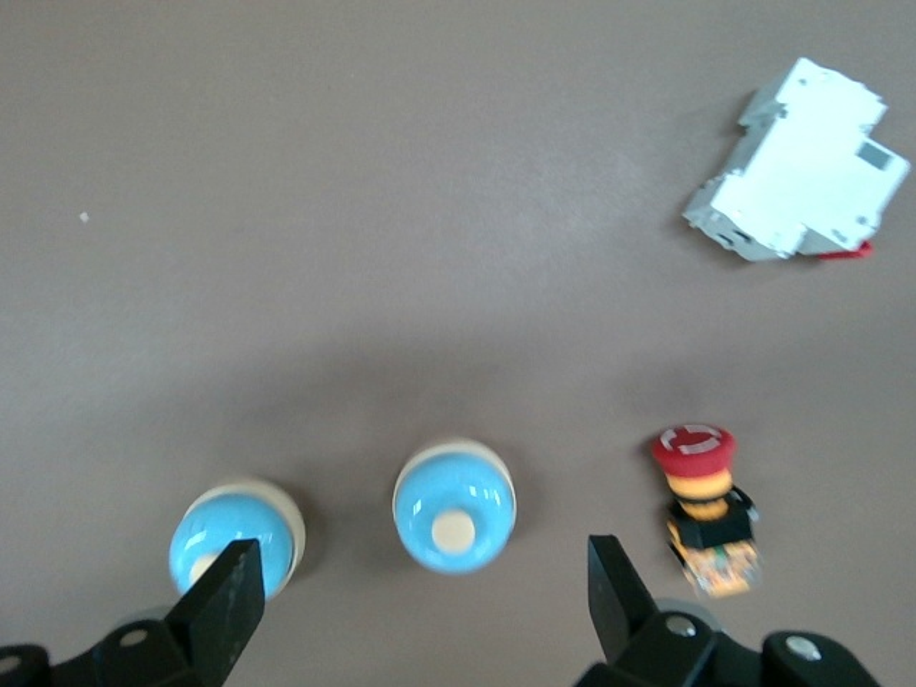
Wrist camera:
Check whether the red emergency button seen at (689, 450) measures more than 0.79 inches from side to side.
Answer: yes
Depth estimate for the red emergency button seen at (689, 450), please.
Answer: 26.0 centimeters
